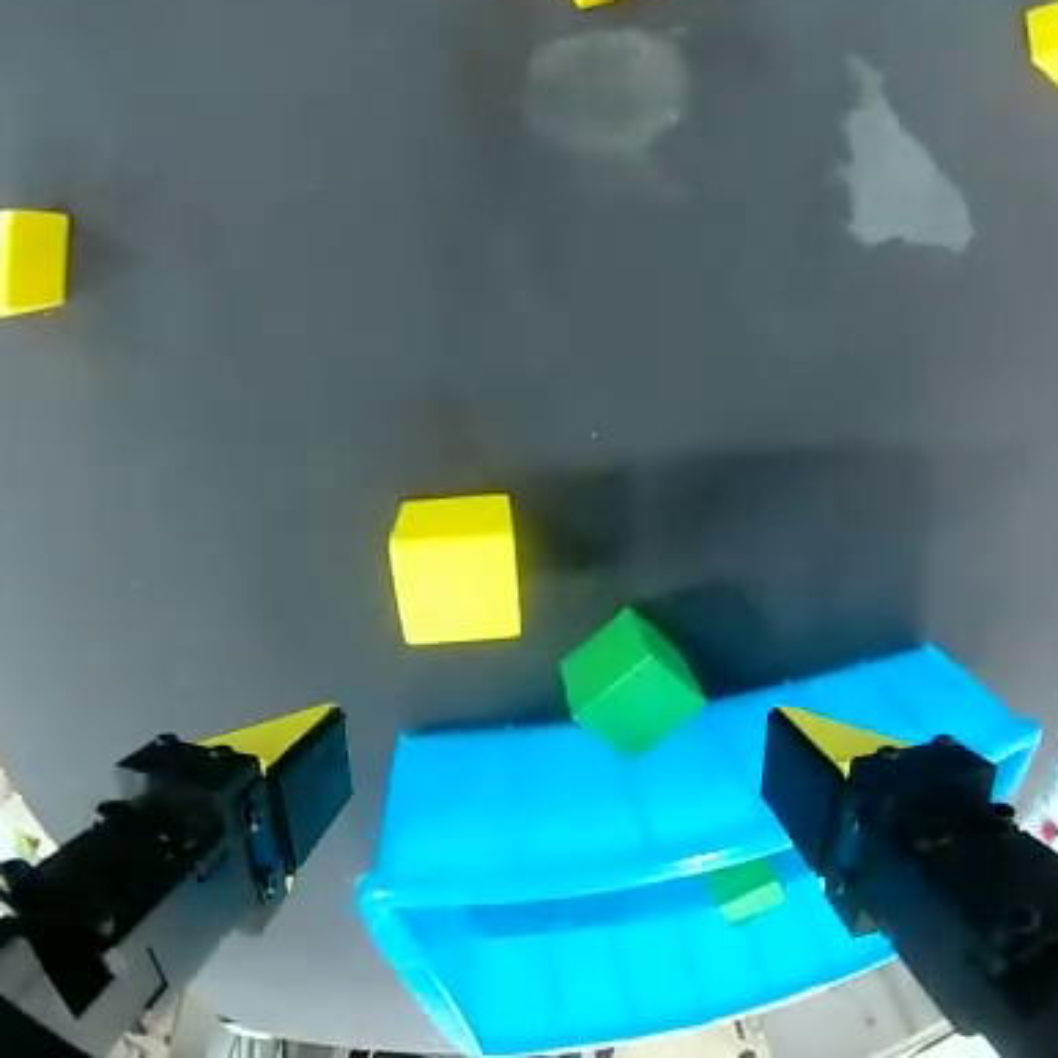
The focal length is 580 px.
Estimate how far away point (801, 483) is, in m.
0.167
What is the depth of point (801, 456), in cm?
16.4
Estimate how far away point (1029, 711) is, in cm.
23.3
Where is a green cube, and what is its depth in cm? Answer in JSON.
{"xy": [634, 675], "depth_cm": 15.0}
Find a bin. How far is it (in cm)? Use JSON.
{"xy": [642, 804], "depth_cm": 14.8}
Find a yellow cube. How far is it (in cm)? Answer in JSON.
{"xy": [456, 568], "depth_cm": 13.0}
